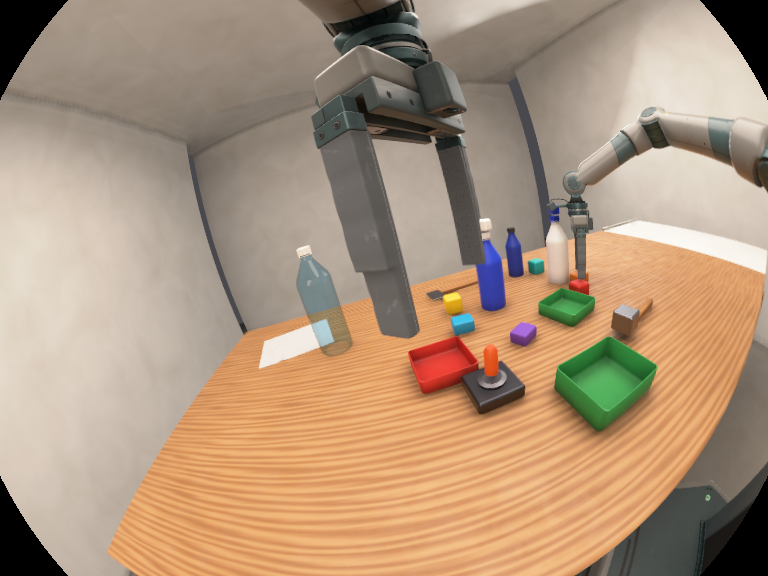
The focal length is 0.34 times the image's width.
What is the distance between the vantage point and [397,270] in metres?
0.136

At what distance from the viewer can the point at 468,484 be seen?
0.256 metres

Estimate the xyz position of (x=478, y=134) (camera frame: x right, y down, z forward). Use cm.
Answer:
(121.0, -196.5, 274.3)

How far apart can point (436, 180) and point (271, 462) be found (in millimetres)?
3096

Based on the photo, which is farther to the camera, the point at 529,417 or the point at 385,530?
the point at 529,417

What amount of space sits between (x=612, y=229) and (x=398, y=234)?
2.282m

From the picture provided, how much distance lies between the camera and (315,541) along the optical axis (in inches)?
8.19

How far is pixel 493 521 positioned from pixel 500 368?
273mm

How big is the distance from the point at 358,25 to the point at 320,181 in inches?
113.44

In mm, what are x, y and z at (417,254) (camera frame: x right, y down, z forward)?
(408, -408, 3100)

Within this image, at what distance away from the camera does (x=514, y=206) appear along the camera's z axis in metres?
3.058

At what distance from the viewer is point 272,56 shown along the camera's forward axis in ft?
4.227

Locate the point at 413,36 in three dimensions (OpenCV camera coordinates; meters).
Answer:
(0.022, -0.184, 0.123)

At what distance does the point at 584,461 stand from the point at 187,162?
11.212 feet

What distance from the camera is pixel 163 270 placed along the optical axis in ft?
5.090

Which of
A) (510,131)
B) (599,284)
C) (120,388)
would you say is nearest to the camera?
(599,284)

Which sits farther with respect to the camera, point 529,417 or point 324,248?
point 324,248

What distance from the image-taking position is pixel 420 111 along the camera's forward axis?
139 mm

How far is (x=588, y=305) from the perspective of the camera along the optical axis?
19.27 inches

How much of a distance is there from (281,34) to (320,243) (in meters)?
2.244

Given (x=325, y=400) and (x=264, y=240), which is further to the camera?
(x=264, y=240)

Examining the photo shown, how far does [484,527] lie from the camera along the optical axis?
189 millimetres

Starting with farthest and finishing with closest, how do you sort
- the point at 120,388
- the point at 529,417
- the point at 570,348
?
1. the point at 120,388
2. the point at 570,348
3. the point at 529,417
